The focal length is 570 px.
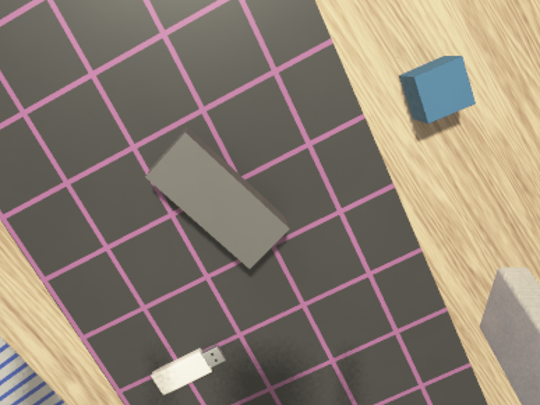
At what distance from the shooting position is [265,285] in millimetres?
376

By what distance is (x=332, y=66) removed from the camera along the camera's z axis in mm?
347

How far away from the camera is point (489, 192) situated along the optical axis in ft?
1.23

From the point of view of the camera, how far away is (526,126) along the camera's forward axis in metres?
0.37

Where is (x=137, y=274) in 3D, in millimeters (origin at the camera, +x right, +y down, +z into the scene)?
(-87, 47, 366)

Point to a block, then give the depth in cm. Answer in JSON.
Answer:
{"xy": [218, 199], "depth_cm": 33.0}

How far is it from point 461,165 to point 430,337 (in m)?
0.12

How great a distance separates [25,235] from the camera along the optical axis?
1.158ft

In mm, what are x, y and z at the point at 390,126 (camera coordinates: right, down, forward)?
(72, -46, 359)

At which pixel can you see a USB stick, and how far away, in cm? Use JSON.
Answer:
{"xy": [187, 369], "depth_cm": 37.7}

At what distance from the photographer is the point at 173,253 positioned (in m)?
0.36

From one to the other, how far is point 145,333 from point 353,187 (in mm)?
168

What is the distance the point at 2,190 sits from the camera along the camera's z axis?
0.34 m

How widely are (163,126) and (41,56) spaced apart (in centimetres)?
8.1

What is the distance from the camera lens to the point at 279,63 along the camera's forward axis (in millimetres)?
343
